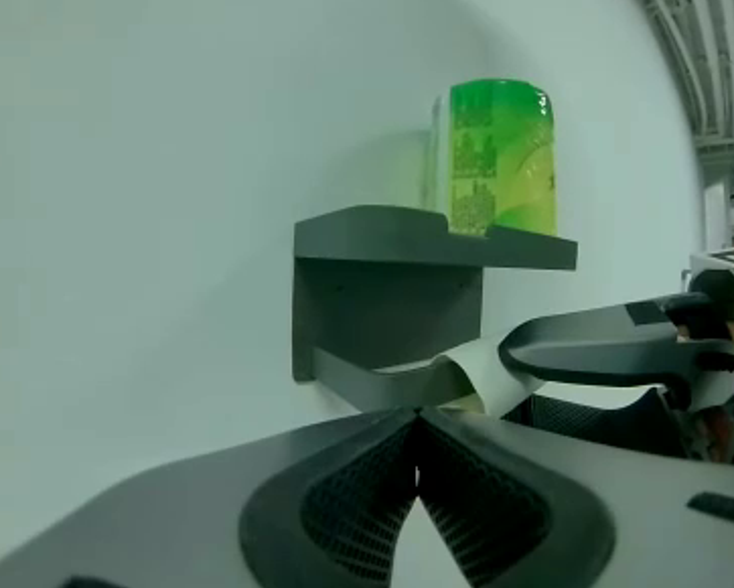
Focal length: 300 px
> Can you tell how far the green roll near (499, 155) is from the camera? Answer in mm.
153 mm
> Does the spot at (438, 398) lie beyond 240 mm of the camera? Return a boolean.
false
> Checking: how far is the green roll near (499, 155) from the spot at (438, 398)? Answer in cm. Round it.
14 cm
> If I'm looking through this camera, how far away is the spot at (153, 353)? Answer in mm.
158 mm
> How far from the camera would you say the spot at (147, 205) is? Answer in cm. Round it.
15 cm
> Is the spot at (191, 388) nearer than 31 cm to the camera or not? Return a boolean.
true
